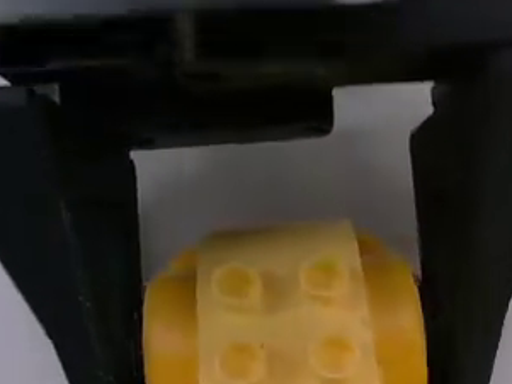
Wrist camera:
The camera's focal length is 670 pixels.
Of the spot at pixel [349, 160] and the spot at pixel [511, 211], the spot at pixel [511, 211] is higher.
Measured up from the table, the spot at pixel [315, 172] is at 0.0 cm.
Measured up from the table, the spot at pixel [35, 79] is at 7.1 cm.
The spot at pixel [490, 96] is 7.0 cm above the table.
